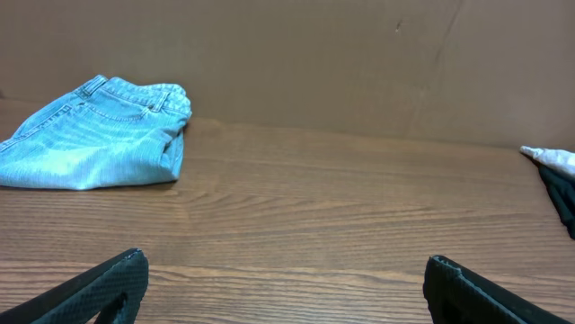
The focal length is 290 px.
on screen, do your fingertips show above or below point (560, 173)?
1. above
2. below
2. below

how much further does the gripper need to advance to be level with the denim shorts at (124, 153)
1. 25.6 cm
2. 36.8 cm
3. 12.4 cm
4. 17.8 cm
1. 25.6 cm

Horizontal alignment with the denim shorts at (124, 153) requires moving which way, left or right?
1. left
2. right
1. left

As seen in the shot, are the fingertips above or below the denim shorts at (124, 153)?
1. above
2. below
2. below

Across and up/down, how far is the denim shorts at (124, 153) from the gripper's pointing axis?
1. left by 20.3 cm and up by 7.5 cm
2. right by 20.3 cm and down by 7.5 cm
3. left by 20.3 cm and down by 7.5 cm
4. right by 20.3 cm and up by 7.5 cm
3. left by 20.3 cm and down by 7.5 cm

